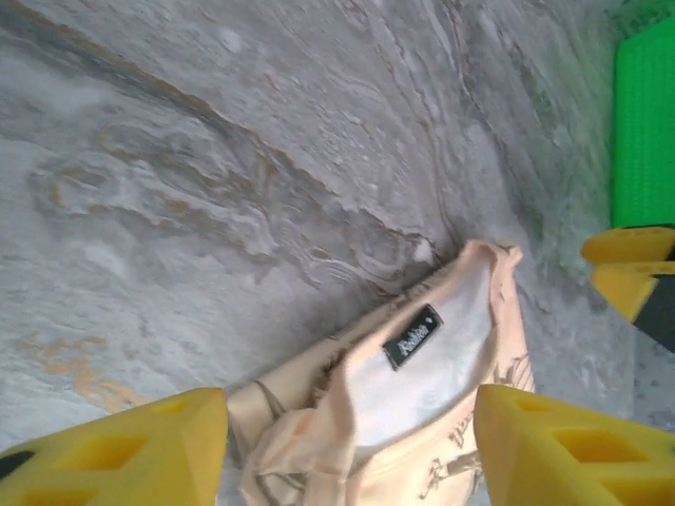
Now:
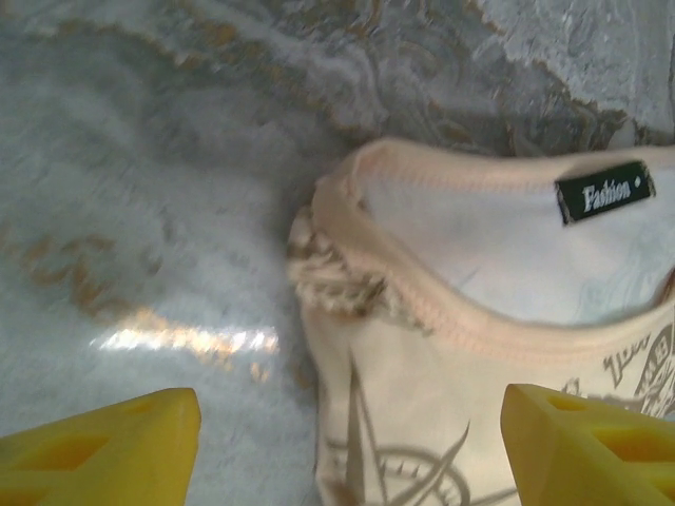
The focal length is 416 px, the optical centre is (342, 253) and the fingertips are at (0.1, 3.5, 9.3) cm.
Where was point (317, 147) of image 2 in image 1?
[237, 267]
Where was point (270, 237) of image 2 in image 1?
[210, 329]
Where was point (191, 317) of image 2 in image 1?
[156, 392]
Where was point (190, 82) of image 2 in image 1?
[161, 235]
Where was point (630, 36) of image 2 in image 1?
[411, 192]
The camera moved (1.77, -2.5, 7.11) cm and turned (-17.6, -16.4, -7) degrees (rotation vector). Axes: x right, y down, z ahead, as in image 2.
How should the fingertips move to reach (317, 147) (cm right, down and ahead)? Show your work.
Same point in image 1: (237, 267)
Lens distortion: small
With the camera's turn undone = (237, 267) rotated by (17.6, 16.4, 7) degrees = (364, 131)
Disparity in x = 364 − 317 = 47 px
Pixels from centre = 364 − 342 = 22 px
Depth = (focal length × move right − pixels from centre × move ahead) ÷ disparity = (416 × 1.77 − 22 × 7.11) ÷ 47 = (736.32 − 156.42) ÷ 47 = 579.9 ÷ 47 = 12.3 cm
Right of the camera = (x − centre x) × depth ÷ focal length = (317 − 342) × 12.3 ÷ 416 = -0.7 cm
Down from the camera = (y − centre y) × depth ÷ focal length = (147 − 253) × 12.3 ÷ 416 = -3.1 cm
From the fingertips = (right, down, depth) − fingertips = (-0.7, -3.1, 12.3) − (0.1, 3.5, 9.3) = (-0.8, -6.6, 3.0) cm
Between the fingers? no
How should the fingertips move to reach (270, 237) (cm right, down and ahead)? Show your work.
Same point in image 1: (210, 329)
Lens distortion: small
With the camera's turn undone = (210, 329) rotated by (17.6, 16.4, 7) degrees = (334, 190)
Disparity in x = 334 − 270 = 64 px
Pixels from centre = 334 − 342 = -8 px
Depth = (focal length × move right − pixels from centre × move ahead) ÷ disparity = (416 × 1.77 − (-8) × 7.11) ÷ 64 = (736.32 − (-56.88)) ÷ 64 = 793.2 ÷ 64 = 12.4 cm
Right of the camera = (x − centre x) × depth ÷ focal length = (270 − 342) × 12.4 ÷ 416 = -2.1 cm
Down from the camera = (y − centre y) × depth ÷ focal length = (237 − 253) × 12.4 ÷ 416 = -0.5 cm
From the fingertips = (right, down, depth) − fingertips = (-2.1, -0.5, 12.4) − (0.1, 3.5, 9.3) = (-2.2, -4.0, 3.1) cm
Between the fingers? no
